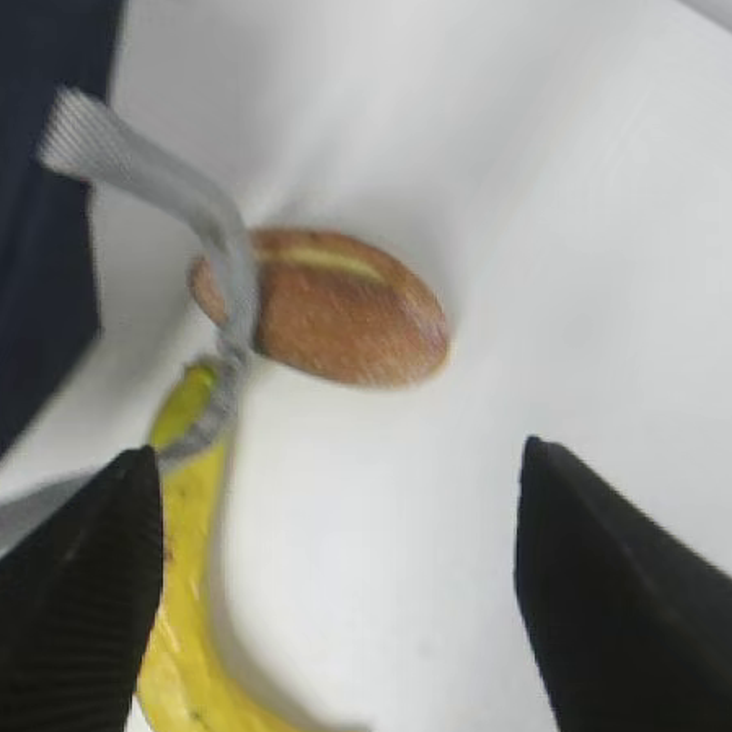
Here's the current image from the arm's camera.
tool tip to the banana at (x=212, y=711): 26.3 cm
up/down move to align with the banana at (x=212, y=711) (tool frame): down: 21.2 cm
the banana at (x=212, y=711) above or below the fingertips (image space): below
